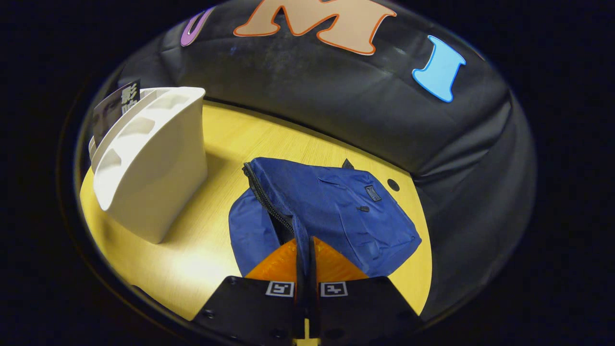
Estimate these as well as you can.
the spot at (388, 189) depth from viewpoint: 17.5 in
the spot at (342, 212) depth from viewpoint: 11.3 in
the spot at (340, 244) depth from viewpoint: 9.1 in
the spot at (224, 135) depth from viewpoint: 14.4 in
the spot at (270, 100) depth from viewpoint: 16.3 in
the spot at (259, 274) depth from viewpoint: 3.1 in
